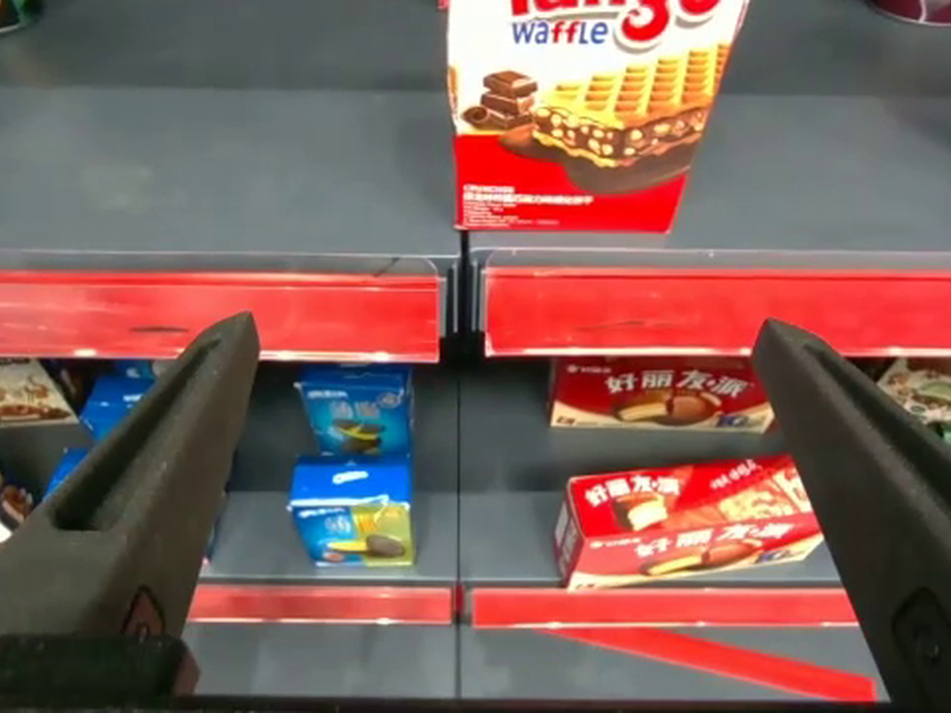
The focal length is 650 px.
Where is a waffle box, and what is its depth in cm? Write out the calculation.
Position in the image: (583, 78)
Edge pixels: (454, 115), (710, 115)
Size in pixels = 710 - 454 = 256 px
Actual size ≈ 9.6 cm
Distance = focal length · actual size / size in pixels = 650 · 9.6 / 256 = 24.4 cm
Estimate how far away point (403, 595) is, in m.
0.584
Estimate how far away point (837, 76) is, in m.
0.368
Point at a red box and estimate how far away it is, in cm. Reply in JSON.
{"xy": [658, 523], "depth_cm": 51.1}
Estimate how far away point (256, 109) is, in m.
0.366
